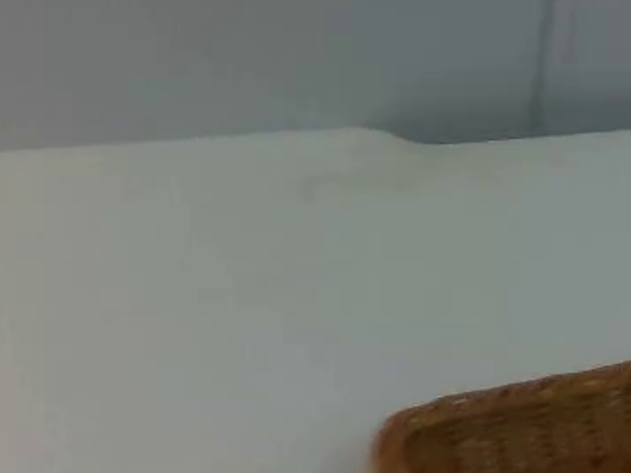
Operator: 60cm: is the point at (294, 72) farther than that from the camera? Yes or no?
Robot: yes
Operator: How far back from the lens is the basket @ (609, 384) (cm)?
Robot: 54.0cm
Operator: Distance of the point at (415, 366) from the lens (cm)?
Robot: 62.7cm
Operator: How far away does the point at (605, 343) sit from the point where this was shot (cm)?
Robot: 64.4cm
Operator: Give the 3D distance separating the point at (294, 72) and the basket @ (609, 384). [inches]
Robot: 14.1in
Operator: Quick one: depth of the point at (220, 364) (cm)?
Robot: 62.6cm
